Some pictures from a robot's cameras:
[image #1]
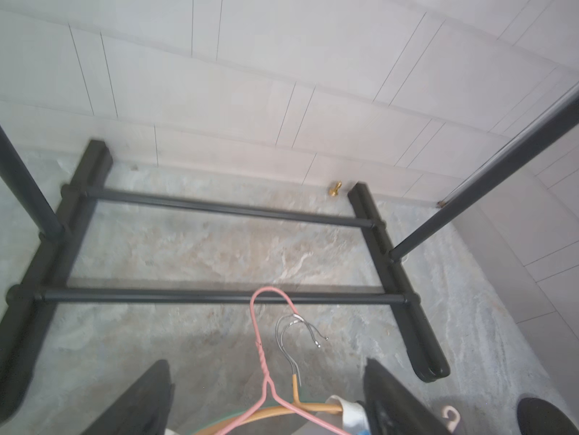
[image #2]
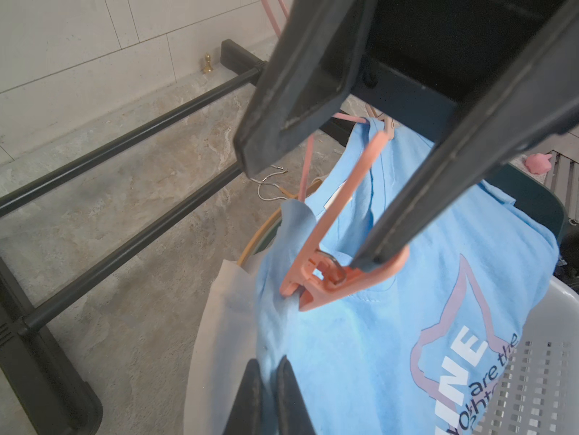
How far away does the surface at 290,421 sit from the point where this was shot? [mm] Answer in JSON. {"result_mm": 61}
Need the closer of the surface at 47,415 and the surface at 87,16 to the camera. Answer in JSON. {"result": "surface at 47,415"}
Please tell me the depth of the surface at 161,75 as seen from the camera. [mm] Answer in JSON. {"result_mm": 476}
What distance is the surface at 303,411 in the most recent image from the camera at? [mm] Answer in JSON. {"result_mm": 65}
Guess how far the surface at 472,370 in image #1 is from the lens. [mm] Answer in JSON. {"result_mm": 431}
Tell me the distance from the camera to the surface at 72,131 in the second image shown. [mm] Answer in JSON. {"result_mm": 383}
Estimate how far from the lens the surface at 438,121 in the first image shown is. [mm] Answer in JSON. {"result_mm": 527}
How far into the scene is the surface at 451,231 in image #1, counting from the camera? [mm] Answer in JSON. {"result_mm": 649}
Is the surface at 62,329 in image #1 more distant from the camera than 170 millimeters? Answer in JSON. {"result": true}
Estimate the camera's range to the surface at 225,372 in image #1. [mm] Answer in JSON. {"result_mm": 294}
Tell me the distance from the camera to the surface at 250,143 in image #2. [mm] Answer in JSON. {"result_mm": 69}
